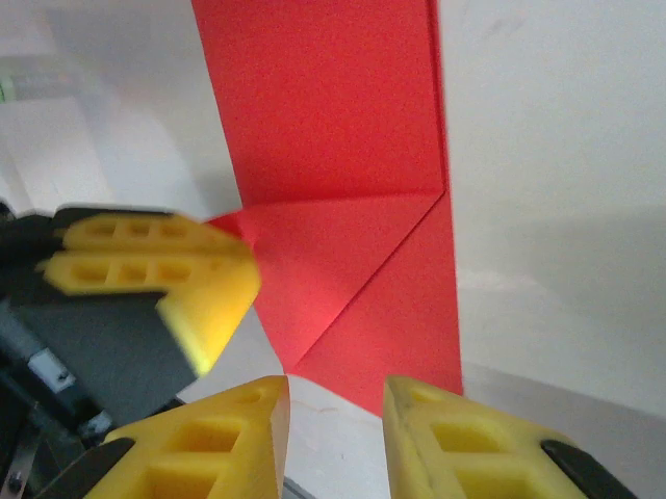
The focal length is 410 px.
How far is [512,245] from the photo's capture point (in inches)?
4.03

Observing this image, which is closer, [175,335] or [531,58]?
[531,58]

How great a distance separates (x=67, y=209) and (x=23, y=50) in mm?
309

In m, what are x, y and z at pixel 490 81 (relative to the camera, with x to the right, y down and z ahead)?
(0.036, -0.038, 0.092)

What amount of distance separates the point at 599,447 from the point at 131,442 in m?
0.112

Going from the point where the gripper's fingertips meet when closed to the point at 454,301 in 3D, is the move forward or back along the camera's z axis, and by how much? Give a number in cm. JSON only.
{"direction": "forward", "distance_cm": 2.8}

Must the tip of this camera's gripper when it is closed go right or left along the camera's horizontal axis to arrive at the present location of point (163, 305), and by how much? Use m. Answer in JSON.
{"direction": "left", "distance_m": 0.049}

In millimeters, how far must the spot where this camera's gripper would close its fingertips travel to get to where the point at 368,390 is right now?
80

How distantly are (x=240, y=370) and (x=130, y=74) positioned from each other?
18.4 centimetres

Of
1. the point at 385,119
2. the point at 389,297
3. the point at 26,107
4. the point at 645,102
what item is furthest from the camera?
the point at 26,107

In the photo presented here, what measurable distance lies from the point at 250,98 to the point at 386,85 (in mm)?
64

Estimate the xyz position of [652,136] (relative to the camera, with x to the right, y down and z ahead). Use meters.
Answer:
(0.060, -0.021, 0.075)

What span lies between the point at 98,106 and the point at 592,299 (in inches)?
11.81

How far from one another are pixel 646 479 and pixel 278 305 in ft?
0.469

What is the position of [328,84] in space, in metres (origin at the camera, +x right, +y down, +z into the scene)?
(-0.001, -0.051, 0.126)

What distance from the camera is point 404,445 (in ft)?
0.225

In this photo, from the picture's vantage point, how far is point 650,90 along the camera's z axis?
7.3 centimetres

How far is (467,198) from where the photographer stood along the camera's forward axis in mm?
107

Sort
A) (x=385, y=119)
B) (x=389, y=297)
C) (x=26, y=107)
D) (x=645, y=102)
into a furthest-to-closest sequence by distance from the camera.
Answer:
(x=26, y=107)
(x=389, y=297)
(x=385, y=119)
(x=645, y=102)

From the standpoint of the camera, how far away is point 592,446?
0.107m

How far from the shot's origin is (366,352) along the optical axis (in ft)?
0.526

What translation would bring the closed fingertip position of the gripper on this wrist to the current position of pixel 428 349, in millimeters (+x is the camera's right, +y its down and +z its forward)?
(31, 0, 42)

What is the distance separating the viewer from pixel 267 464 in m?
0.070

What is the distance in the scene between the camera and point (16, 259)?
129 mm

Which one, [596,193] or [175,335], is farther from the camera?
[175,335]

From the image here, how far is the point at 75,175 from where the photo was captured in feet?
1.234

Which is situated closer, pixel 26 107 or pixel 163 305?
pixel 163 305
